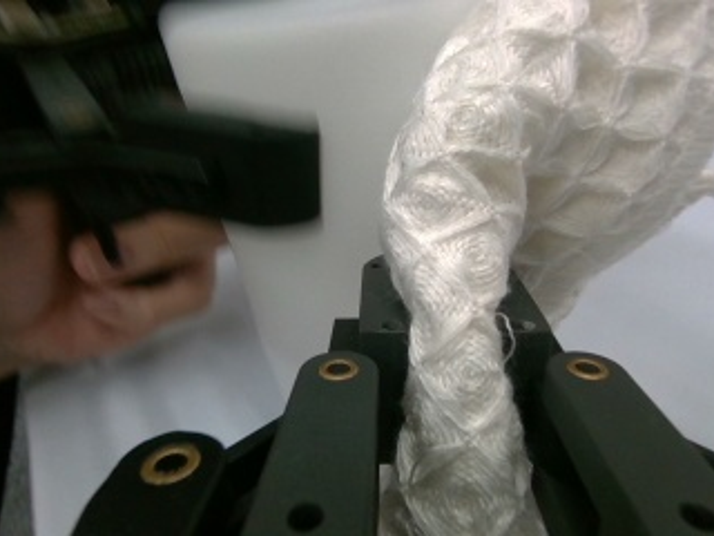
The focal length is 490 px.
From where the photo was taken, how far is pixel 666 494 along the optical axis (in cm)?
4.7

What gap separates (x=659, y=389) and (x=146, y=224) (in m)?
0.184

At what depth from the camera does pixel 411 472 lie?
72 millimetres

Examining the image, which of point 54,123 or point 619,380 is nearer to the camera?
point 619,380

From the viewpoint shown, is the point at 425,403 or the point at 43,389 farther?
the point at 43,389

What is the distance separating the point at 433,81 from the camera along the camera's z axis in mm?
79

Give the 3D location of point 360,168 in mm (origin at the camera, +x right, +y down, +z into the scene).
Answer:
(1, -22, 106)

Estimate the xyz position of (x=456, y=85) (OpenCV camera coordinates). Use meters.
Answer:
(0.016, -0.029, 0.076)

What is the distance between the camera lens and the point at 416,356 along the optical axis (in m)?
0.074

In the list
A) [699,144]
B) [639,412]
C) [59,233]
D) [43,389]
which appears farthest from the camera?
[43,389]

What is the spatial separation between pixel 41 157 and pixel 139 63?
0.063 metres

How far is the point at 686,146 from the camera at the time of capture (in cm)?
8.8

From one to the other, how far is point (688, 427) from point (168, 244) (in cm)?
18.3

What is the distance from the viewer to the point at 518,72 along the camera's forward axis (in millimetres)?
74

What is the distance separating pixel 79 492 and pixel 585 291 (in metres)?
0.223

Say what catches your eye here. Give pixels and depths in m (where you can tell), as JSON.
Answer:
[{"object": "cloth", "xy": [480, 324], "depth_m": 0.072}, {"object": "container", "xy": [335, 123]}]

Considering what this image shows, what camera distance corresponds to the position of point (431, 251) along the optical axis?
0.075m

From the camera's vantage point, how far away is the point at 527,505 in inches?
2.88
